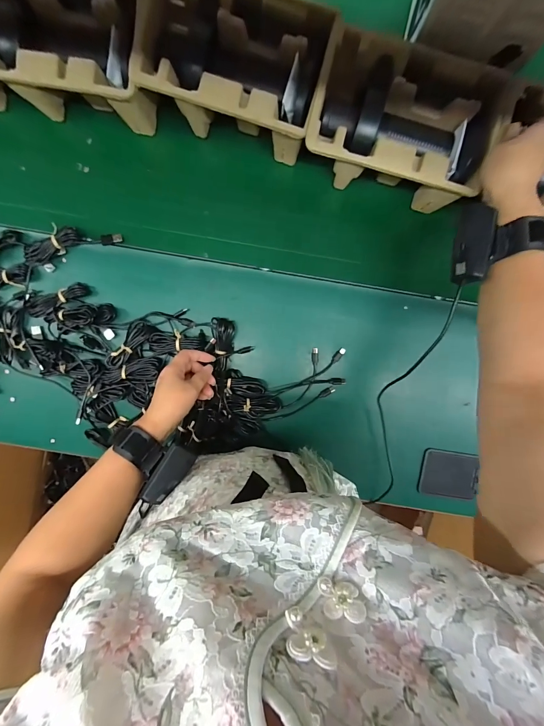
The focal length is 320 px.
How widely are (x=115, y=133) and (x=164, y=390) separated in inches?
16.03

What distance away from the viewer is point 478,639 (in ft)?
0.489

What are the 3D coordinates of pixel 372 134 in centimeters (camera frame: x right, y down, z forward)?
(12.3, -27.9, 39.5)

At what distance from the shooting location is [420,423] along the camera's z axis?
54.5cm

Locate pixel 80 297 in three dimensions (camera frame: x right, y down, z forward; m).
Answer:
(-0.302, -0.102, 0.509)

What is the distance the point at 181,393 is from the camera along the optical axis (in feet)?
1.364

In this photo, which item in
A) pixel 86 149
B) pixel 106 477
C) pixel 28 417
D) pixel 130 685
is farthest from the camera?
pixel 28 417

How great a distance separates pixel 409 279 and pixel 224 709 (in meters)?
0.633

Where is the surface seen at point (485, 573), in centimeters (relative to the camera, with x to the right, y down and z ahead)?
(12.0, 11.8, 18.2)

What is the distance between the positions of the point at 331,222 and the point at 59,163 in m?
0.448

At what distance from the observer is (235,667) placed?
0.147m

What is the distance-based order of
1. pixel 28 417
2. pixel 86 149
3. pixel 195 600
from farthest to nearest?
1. pixel 28 417
2. pixel 86 149
3. pixel 195 600

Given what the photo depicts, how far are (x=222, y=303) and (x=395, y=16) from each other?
0.527 m

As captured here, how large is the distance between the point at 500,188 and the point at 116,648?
47.5cm

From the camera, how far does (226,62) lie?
0.434 metres

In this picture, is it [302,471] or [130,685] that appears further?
[302,471]

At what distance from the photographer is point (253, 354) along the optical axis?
0.531 m

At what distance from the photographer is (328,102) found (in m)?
0.417

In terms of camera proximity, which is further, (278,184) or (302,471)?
(278,184)

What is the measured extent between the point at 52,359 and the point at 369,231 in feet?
1.882

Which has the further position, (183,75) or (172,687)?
(183,75)

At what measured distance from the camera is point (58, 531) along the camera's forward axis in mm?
309

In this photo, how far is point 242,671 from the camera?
0.145 m
